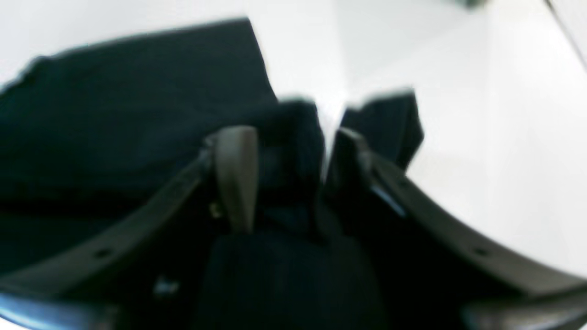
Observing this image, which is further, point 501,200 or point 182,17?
point 182,17

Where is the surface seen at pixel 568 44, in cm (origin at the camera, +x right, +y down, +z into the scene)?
(28.3, -12.5, 25.3)

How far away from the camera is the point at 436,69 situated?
23.5 centimetres

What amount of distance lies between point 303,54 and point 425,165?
0.146m

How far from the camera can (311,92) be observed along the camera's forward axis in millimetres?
221

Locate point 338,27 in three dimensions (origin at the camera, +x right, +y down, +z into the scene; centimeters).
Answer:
(4.4, -13.8, 25.2)

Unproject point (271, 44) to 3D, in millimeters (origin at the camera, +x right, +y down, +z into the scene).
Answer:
(-22, -116, 241)

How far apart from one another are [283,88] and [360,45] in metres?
0.092

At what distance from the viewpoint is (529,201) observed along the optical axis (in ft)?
0.624

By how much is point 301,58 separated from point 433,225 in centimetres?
20.9

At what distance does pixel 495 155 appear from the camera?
0.204m

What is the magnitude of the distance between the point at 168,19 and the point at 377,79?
21.6 cm

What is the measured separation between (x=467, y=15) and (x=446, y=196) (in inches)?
8.04

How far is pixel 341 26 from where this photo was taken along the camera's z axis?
252 mm

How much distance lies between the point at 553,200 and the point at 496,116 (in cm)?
7.9

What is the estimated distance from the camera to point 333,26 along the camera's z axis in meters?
0.252

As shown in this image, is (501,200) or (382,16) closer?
(501,200)

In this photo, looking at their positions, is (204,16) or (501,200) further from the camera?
(204,16)

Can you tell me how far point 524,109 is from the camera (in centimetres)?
22.2

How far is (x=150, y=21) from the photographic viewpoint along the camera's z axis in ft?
0.822

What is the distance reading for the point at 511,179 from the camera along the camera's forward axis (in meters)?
0.197
